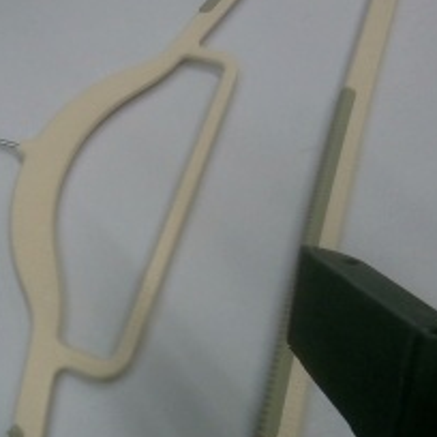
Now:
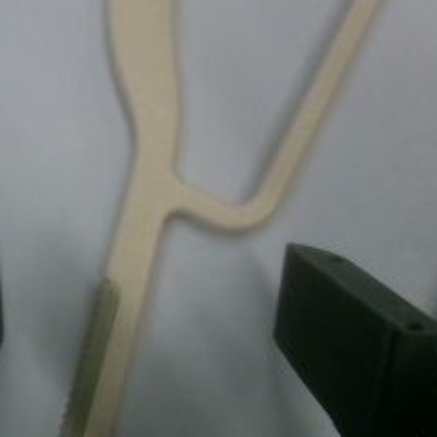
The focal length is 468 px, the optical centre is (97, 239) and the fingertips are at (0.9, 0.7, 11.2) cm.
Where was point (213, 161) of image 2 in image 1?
[86, 329]
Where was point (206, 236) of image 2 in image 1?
[86, 384]
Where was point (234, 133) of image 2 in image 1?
[100, 307]
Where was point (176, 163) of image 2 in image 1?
[61, 334]
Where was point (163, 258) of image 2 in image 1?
[56, 404]
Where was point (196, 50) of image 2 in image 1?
[71, 251]
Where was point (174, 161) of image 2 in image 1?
[59, 333]
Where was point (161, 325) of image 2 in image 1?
out of view
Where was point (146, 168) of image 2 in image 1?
[40, 340]
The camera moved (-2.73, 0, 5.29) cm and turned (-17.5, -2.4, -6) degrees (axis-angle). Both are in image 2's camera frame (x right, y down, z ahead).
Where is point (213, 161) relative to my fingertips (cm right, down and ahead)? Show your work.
In image 1: (86, 329)
Lens distortion: small
With the camera's turn undone = (86, 329) rotated by (17.5, 2.4, 6) degrees = (104, 184)
Parallax in x = 104 − 213 = -109 px
Pixels from centre = 104 − 97 = 7 px
Depth = (focal length × move right − pixels from centre × move ahead) ÷ parallax = (468 × (-2.73) − 7 × 5.29) ÷ (-109) = (-1277.64 − 37.03) ÷ (-109) = -1314.67 ÷ (-109) = 12.1 cm
Right of the camera = (x − centre x) × depth ÷ focal length = (213 − 97) × 12.1 ÷ 468 = 3.0 cm
Down from the camera = (y − centre y) × depth ÷ focal length = (161 − 239) × 12.1 ÷ 468 = -2.0 cm
Offset = (right, down, depth) − fingertips = (3.0, -2.0, 12.1) − (0.9, 0.7, 11.2) = (2.1, -2.7, 0.9) cm
Would the fingertips close on that exact spot? no
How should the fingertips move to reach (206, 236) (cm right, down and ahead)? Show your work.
In image 1: (86, 384)
Lens distortion: small
With the camera's turn undone = (86, 384) rotated by (17.5, 2.4, 6) degrees = (99, 236)
Parallax in x = 99 − 206 = -107 px
Pixels from centre = 99 − 97 = 2 px
Depth = (focal length × move right − pixels from centre × move ahead) ÷ parallax = (468 × (-2.73) − 2 × 5.29) ÷ (-107) = (-1277.64 − 10.58) ÷ (-107) = -1288.22 ÷ (-107) = 12.0 cm
Right of the camera = (x − centre x) × depth ÷ focal length = (206 − 97) × 12.0 ÷ 468 = 2.8 cm
Down from the camera = (y − centre y) × depth ÷ focal length = (236 − 239) × 12.0 ÷ 468 = -0.1 cm
Offset = (right, down, depth) − fingertips = (2.8, -0.1, 12.0) − (0.9, 0.7, 11.2) = (1.9, -0.8, 0.8) cm
Would the fingertips close on that exact spot? maybe
